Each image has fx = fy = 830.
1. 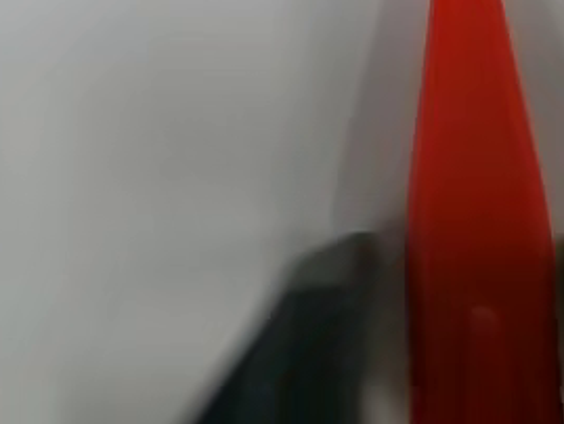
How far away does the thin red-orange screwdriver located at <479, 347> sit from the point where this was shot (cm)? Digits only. 9.1
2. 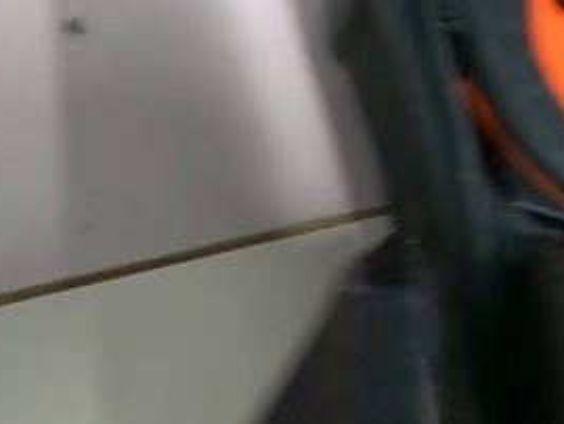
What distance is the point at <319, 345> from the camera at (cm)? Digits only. 7.8
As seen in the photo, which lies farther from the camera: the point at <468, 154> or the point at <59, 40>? point at <59, 40>
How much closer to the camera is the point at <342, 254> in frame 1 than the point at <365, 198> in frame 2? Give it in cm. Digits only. 2.8
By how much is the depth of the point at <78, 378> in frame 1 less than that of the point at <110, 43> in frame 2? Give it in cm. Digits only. 2.4
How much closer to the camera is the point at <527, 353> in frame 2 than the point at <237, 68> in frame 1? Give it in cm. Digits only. 2.2
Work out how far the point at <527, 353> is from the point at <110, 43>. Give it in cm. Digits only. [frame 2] 7.7
